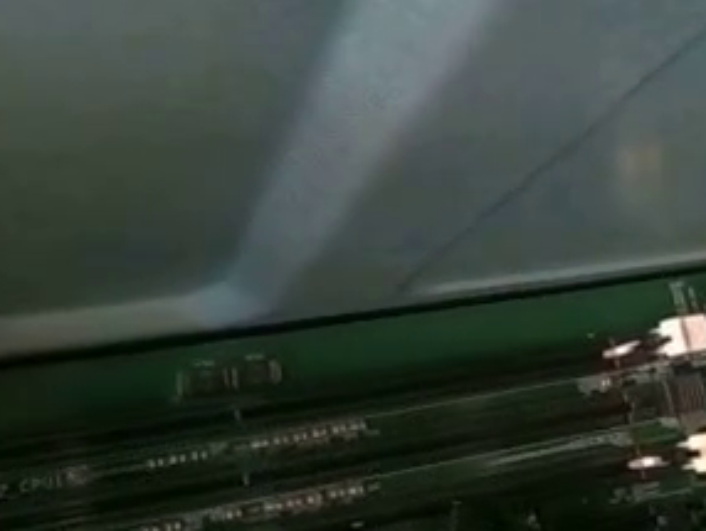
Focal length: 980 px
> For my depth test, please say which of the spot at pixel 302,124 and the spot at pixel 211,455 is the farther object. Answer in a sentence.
Comparing the spot at pixel 211,455 and the spot at pixel 302,124, the more distant object is the spot at pixel 211,455.
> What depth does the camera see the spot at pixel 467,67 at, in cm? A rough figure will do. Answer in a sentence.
The spot at pixel 467,67 lies at roughly 8 centimeters from the camera.
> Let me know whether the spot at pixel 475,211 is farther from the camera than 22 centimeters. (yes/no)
No
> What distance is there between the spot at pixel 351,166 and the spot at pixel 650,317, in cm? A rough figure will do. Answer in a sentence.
The distance separating the spot at pixel 351,166 and the spot at pixel 650,317 is roughly 11 centimeters.
